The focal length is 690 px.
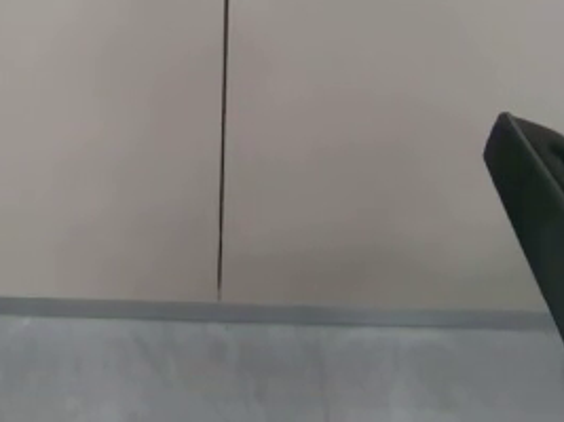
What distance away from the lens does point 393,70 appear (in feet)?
1.673

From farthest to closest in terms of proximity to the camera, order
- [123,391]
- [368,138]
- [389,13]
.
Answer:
[123,391]
[368,138]
[389,13]

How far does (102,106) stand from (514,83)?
0.308m

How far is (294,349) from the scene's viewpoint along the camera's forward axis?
32.38 inches

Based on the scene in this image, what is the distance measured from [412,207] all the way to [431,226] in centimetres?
3.4

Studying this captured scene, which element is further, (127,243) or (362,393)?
(362,393)

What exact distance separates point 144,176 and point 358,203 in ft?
0.615

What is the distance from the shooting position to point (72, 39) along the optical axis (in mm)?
470

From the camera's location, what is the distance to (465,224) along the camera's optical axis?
0.645 metres

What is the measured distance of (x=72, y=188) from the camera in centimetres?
58.4

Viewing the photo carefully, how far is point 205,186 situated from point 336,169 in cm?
11.2

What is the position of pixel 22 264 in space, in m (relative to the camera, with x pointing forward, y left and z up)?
(0.660, 0.261, -0.054)

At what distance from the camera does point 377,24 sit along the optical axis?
1.572 ft

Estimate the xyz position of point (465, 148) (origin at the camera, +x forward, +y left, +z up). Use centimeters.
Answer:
(57.4, -14.3, 5.1)

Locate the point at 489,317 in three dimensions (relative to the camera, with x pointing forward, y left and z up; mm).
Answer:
(848, -235, -122)

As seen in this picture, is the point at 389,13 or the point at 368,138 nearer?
the point at 389,13

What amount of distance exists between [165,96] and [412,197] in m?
0.234

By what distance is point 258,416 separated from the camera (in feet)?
2.508

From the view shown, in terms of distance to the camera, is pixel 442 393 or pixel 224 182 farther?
pixel 442 393

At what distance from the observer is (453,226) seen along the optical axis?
2.123 ft

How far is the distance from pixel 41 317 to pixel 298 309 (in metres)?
0.309

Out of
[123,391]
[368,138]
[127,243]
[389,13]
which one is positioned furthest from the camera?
[123,391]

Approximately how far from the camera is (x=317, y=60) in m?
0.499
